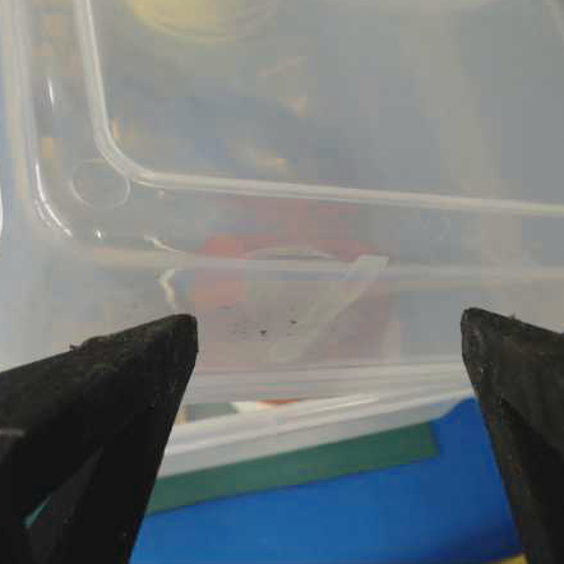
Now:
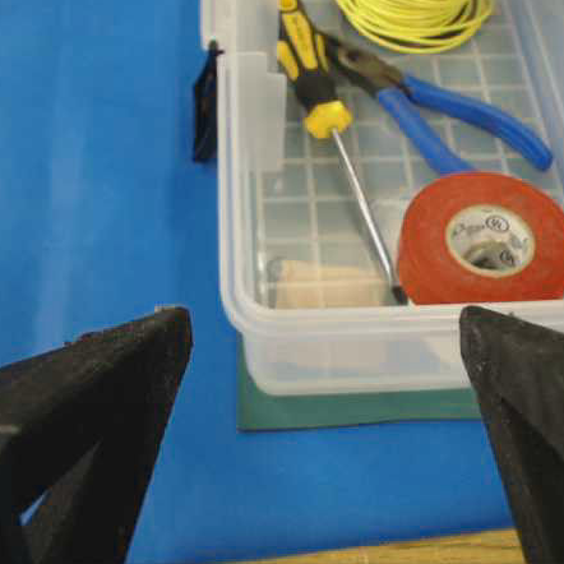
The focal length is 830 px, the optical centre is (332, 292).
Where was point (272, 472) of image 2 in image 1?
out of view
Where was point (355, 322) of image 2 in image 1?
hidden
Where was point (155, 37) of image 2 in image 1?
out of view
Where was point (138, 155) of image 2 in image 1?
out of view
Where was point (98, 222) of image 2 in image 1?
out of view
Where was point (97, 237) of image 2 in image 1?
out of view
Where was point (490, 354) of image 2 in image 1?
on the gripper
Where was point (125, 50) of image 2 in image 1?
out of view
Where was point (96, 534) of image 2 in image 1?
on the gripper
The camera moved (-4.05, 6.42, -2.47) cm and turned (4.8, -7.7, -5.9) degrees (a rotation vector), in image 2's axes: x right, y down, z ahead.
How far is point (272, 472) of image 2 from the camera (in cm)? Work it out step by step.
Same point in image 1: out of view, so can't triangulate
Depth by eye ≈ 34.1 cm
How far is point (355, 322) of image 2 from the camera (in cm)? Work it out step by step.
Same point in image 1: hidden, so can't triangulate
Depth by eye ≈ 28.2 cm
